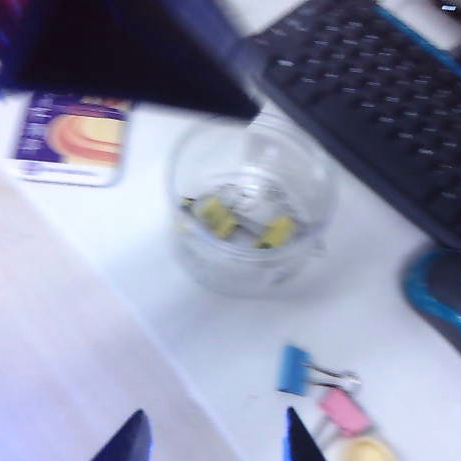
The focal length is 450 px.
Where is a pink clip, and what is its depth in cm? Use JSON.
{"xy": [344, 413], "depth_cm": 26.2}
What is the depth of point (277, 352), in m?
0.28
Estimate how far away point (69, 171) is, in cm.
30.9
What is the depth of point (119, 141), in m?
0.33
